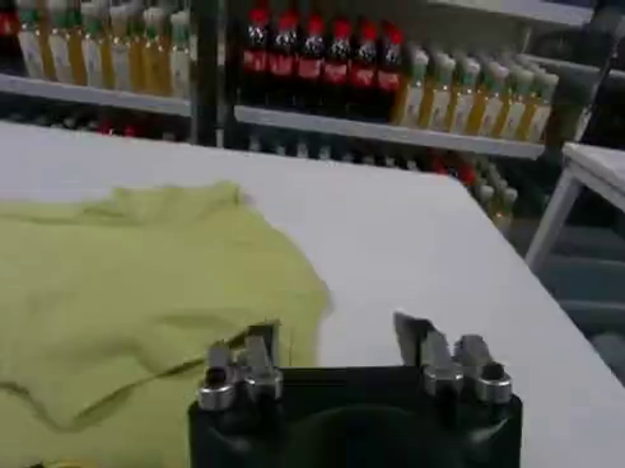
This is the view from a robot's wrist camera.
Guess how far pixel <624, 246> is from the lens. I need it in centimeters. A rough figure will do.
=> 229cm.
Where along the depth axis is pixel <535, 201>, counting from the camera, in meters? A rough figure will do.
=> 1.30m.
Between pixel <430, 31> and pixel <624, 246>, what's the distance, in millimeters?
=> 1817mm.
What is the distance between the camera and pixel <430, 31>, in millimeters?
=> 1351mm.
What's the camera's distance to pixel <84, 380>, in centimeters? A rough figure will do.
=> 28cm.
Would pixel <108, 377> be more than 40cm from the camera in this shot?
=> No.
